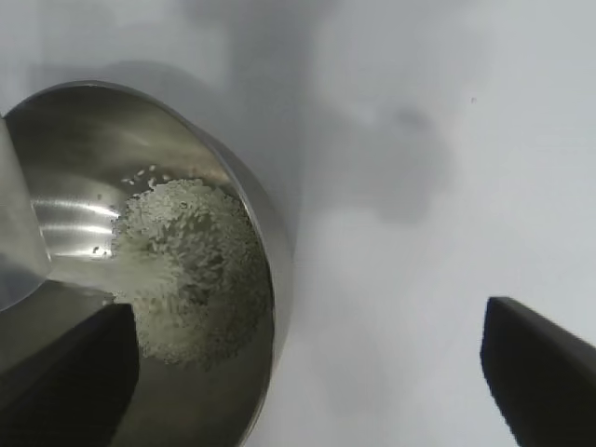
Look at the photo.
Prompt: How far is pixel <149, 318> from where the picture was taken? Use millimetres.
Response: Approximately 329 mm.

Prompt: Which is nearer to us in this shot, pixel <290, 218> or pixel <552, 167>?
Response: The closer one is pixel <552, 167>.

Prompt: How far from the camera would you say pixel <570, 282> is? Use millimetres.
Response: It's roughly 252 mm from the lens.

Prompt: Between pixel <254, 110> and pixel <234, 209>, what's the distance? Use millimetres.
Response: Estimated: 65 mm.

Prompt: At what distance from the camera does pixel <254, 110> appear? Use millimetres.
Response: I'd say 310 mm.

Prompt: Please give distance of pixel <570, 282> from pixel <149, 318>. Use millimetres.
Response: About 259 mm.

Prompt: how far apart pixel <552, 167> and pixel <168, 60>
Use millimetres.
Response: That's roughly 250 mm.

